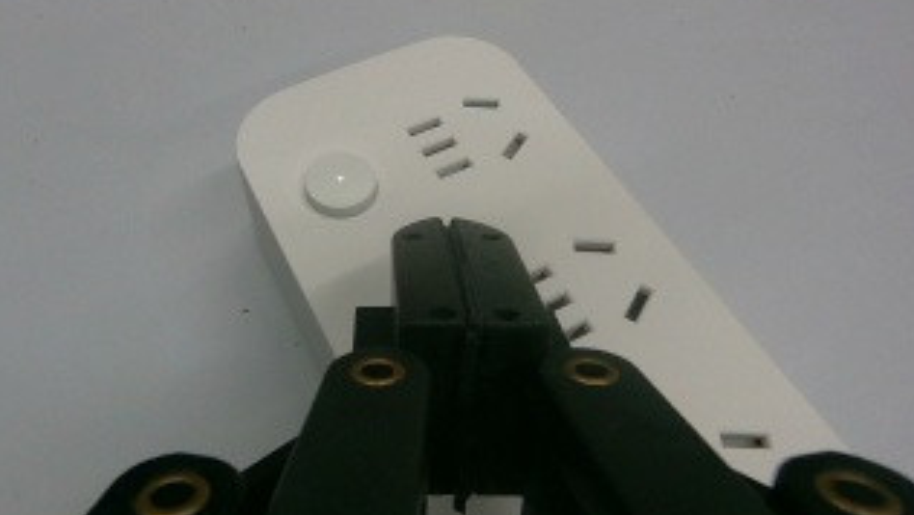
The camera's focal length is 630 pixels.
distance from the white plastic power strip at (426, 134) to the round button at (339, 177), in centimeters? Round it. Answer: About 2 centimeters.
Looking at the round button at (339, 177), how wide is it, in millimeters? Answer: About 15 millimeters.
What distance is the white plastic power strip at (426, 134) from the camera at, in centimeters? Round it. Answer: About 13 centimeters.
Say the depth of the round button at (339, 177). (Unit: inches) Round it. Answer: About 5 inches.
